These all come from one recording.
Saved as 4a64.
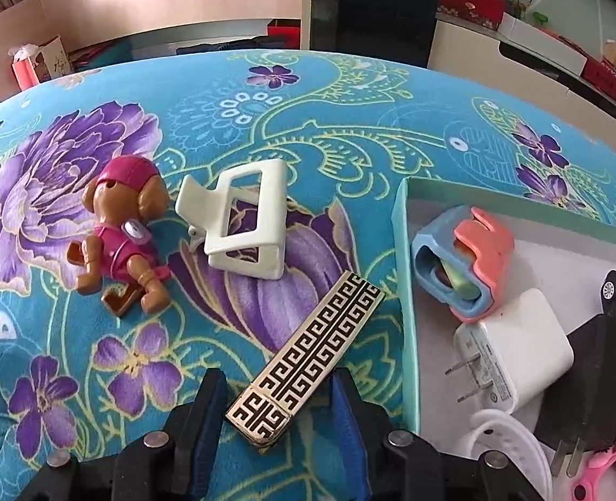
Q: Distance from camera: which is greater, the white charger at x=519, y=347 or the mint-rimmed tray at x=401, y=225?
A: mint-rimmed tray
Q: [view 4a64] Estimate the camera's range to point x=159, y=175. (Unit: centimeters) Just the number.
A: 14.6
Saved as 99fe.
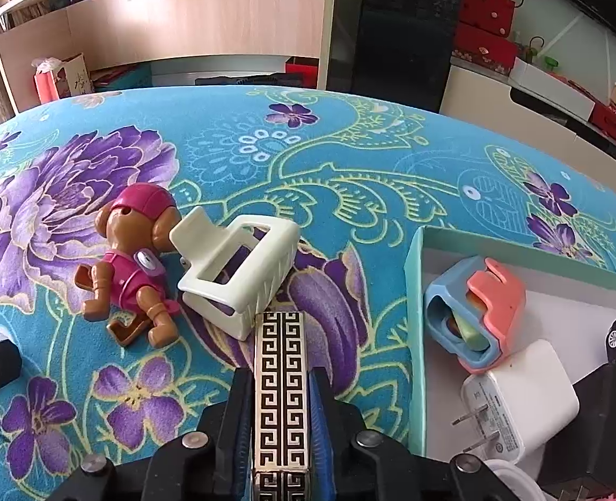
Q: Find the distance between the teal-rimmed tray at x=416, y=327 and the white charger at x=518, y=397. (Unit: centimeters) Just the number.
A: 5.1
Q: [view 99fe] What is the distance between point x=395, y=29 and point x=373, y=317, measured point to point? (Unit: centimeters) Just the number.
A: 111.8
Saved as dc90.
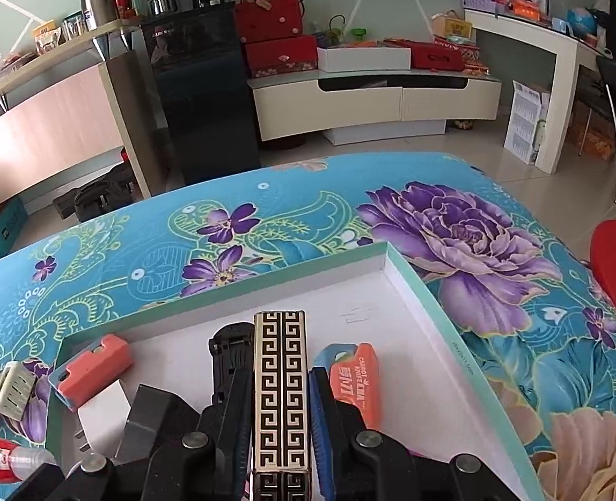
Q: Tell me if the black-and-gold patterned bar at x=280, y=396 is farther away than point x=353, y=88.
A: No
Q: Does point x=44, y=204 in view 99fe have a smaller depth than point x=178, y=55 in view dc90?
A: Yes
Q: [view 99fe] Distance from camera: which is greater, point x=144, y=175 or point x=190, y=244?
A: point x=144, y=175
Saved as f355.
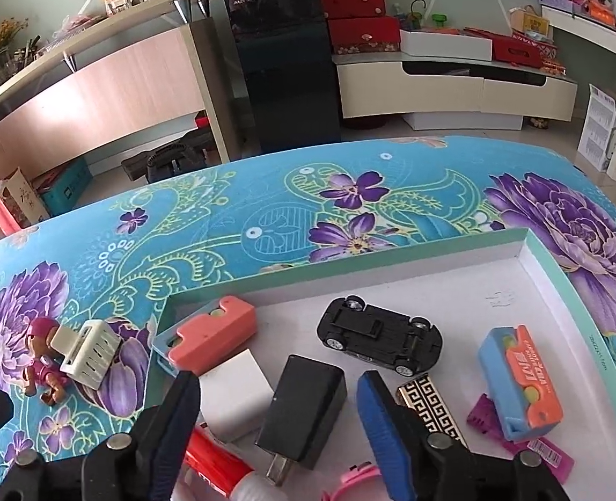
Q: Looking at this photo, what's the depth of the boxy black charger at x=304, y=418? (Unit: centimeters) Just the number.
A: 13.9
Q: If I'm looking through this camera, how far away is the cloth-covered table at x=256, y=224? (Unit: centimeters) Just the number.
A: 30.5
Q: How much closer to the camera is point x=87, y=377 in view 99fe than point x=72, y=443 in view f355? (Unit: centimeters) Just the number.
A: 5.4
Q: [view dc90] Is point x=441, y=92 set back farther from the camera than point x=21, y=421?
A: Yes
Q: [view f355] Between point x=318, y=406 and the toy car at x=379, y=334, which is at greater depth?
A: toy car at x=379, y=334
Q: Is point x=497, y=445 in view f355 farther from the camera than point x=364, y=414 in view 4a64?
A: Yes
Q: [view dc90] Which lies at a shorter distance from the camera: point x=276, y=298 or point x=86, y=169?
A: point x=276, y=298
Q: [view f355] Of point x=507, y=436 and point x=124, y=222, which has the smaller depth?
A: point x=507, y=436
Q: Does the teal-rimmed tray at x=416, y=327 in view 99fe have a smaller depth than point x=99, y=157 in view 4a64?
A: Yes
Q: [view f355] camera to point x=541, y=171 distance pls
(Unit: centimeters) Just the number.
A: 32.6
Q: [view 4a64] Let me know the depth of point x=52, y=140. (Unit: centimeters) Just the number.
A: 21.4
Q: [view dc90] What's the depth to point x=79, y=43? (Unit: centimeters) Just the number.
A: 59.2
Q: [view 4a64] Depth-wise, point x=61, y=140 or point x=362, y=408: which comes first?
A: point x=362, y=408
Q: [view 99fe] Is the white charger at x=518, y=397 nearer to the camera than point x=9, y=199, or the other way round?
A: white charger at x=518, y=397
